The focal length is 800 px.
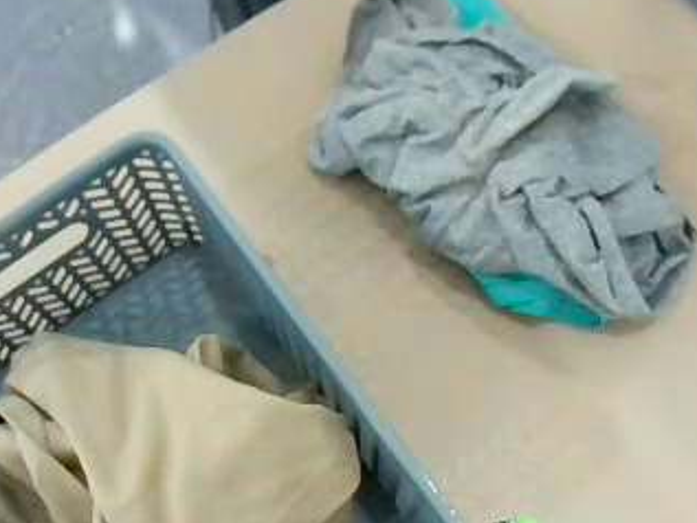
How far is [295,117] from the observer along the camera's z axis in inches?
23.07

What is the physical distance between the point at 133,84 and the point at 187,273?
1.24 metres

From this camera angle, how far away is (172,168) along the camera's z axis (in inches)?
17.82

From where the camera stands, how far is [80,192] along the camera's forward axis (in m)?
0.44

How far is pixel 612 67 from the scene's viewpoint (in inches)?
23.07

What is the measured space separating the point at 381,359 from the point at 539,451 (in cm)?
11.7

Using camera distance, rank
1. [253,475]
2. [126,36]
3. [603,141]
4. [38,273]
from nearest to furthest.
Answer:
1. [253,475]
2. [38,273]
3. [603,141]
4. [126,36]

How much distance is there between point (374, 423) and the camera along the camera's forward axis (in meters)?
0.37

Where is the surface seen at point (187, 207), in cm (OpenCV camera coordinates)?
(-10.2, -3.5, 50.2)

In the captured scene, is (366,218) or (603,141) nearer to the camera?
(603,141)

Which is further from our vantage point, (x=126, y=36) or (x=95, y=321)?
(x=126, y=36)

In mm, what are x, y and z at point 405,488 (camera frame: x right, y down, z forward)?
(31, 116, 400)

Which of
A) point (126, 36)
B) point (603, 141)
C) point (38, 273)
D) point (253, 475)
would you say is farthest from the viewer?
point (126, 36)

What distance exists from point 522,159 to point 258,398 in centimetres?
21.6

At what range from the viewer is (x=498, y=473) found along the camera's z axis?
47.5 centimetres

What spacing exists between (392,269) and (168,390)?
0.20 m

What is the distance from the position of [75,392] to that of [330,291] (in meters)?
0.19

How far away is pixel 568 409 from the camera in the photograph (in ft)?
1.60

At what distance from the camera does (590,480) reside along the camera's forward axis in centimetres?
47.0

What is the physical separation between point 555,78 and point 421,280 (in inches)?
6.21

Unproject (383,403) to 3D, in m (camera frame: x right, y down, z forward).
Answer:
(0.023, 0.089, 0.497)

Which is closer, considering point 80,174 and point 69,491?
point 69,491

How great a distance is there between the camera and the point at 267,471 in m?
0.37
